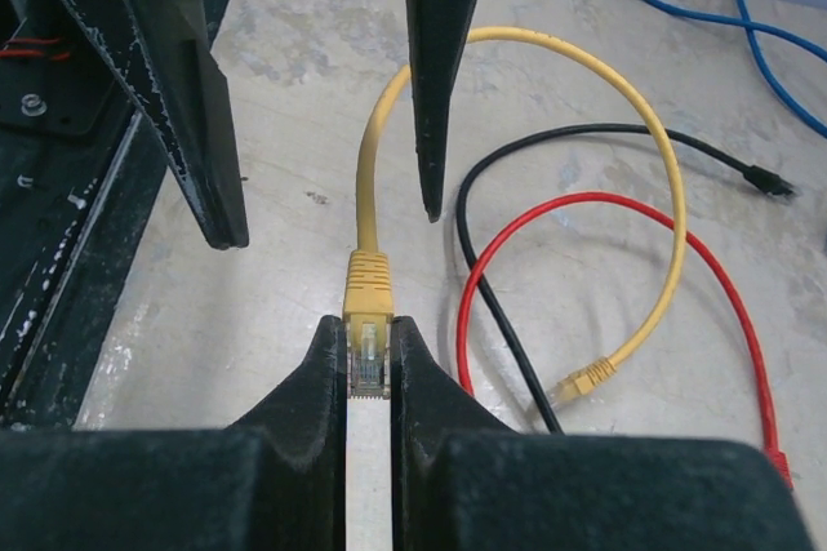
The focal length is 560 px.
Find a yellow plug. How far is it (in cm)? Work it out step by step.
Pixel: (368, 296)
Endpoints: (345, 322), (389, 325)
Apparent size = √((389 − 345)² + (325 − 322)²) = 44 px
Actual size ≈ 1.1 cm
Distance = focal length × actual size / apparent size = 560 × 1.1 / 44 = 14.0 cm
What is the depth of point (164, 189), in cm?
32.8
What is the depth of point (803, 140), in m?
0.45
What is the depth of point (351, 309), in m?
0.14
